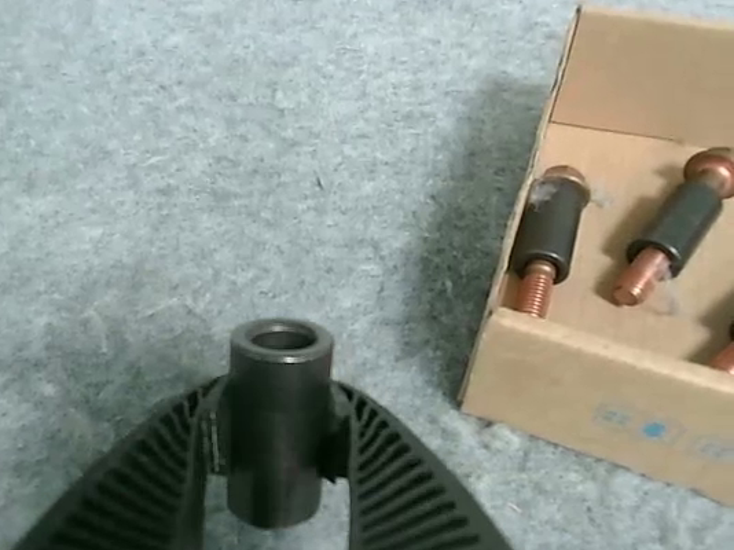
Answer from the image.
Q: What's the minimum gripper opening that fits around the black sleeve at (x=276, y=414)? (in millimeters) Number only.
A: 22
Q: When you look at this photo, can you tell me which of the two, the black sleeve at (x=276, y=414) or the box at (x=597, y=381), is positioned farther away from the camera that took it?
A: box
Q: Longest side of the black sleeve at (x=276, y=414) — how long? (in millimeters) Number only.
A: 41
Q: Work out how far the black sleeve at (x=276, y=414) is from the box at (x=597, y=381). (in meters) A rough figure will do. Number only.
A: 0.08
